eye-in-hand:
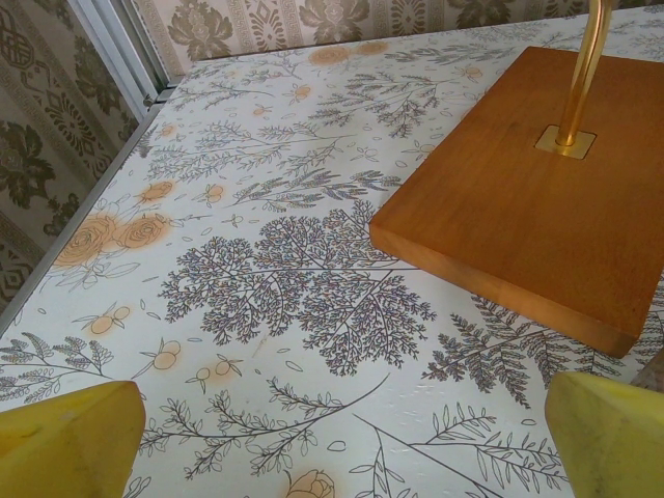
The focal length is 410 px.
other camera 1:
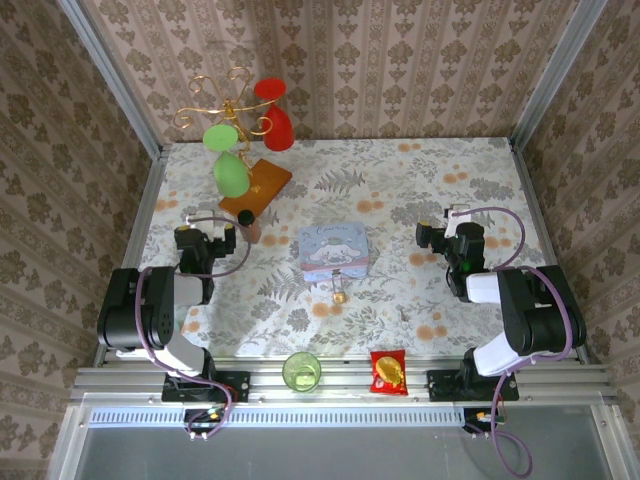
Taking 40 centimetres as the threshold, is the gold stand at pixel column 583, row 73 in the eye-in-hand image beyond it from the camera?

no

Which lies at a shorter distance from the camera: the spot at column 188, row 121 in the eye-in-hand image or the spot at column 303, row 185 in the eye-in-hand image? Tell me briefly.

Should be the spot at column 303, row 185 in the eye-in-hand image.

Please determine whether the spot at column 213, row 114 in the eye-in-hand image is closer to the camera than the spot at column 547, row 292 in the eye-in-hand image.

no

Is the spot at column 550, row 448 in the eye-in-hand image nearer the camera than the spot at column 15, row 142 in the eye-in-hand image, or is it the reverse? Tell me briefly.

It looks like the spot at column 550, row 448 in the eye-in-hand image is nearer.

